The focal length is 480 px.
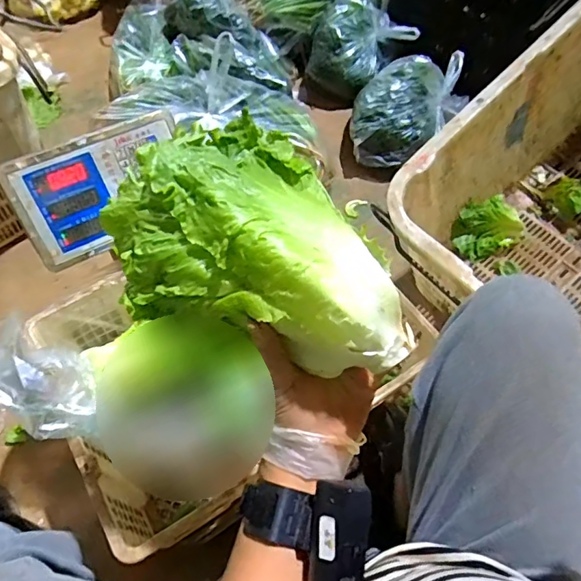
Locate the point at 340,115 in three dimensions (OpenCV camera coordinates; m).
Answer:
(0.128, -0.446, 1.232)

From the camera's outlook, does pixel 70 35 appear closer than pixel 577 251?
No

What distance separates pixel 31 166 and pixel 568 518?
70.4cm

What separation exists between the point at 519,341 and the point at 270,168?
0.28 metres

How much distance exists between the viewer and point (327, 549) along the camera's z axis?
294 millimetres

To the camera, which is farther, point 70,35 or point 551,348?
point 70,35

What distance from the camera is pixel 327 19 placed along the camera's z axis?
1215 millimetres

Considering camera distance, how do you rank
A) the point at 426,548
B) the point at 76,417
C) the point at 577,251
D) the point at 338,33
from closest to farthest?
the point at 426,548, the point at 76,417, the point at 577,251, the point at 338,33

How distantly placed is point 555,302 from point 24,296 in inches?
36.34

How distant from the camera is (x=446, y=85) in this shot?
113.9 cm

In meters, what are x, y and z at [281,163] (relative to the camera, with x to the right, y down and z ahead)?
(-0.007, -0.095, 0.364)

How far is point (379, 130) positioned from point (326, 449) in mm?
896

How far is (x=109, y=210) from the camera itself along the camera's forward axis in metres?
0.34

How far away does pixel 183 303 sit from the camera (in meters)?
0.33

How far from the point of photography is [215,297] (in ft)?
1.04

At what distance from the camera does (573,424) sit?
1.447 ft

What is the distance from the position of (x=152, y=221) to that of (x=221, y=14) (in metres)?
1.00

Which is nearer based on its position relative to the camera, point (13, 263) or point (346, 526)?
point (346, 526)

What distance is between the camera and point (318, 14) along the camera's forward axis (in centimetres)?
122.1

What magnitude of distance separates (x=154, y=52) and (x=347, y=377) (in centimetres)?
114.9

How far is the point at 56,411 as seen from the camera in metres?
0.52

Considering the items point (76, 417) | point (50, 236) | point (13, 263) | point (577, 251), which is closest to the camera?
point (76, 417)

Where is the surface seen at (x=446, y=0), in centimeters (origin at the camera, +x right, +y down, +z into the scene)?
(38.0, -70.7, 118.0)
